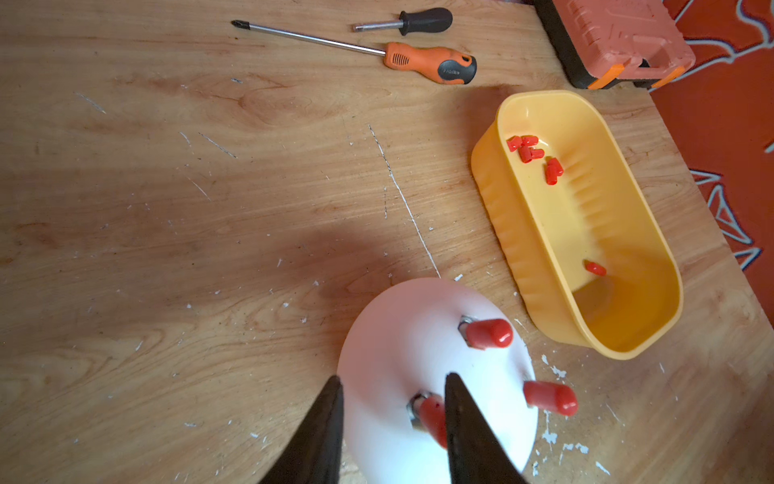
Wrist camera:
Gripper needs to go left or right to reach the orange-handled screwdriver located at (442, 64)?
right

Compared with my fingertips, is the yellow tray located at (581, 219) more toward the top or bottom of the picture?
top

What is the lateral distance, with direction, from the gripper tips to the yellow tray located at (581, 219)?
right by 240 millimeters

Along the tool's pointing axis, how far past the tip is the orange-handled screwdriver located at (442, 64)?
290 millimeters

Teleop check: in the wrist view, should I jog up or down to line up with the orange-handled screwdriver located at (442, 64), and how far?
up by 109 millimeters

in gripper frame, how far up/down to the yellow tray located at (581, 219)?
down by 51 millimeters

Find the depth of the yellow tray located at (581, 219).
343 millimeters

